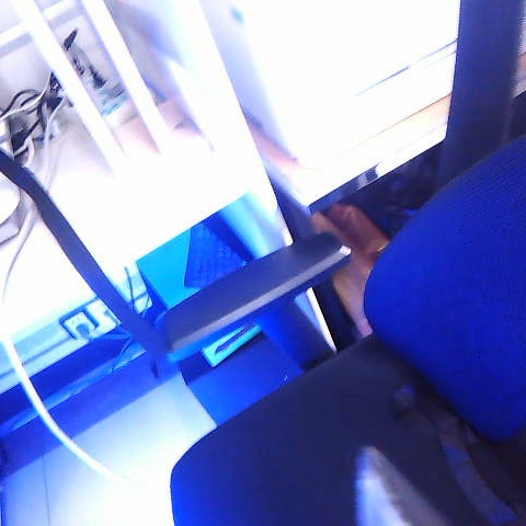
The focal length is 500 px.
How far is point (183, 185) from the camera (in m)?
0.652
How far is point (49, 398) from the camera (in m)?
1.504
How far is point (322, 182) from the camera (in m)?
0.622
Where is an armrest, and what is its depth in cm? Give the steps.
Pixel: (243, 295)
Edge pixels: (165, 338), (339, 242)
Apparent size = √((339 − 165)² + (338 − 242)²) = 199 px
Real size ≈ 24.4 cm
Distance from the camera = focal length × real size ÷ apparent size = 500 × 24.4 ÷ 199 = 61.3 cm
